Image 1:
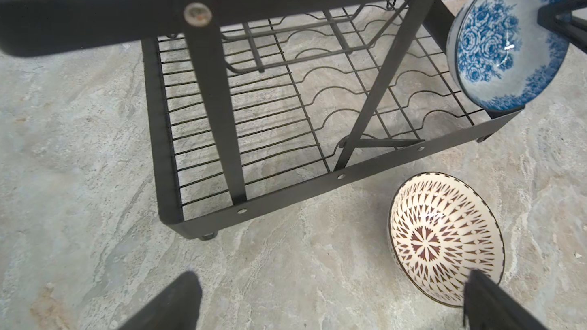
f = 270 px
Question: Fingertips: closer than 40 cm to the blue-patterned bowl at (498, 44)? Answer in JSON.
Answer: {"answer": true}

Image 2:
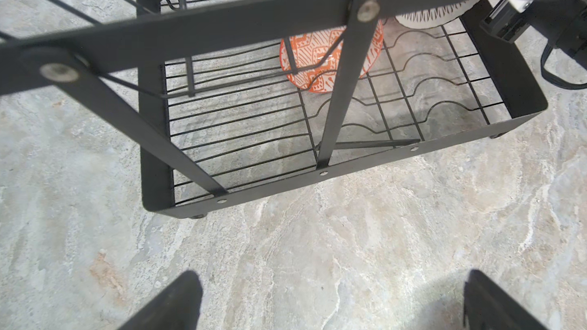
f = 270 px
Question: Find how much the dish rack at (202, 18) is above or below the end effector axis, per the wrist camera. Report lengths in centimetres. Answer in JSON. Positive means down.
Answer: {"down_cm": -7.9}

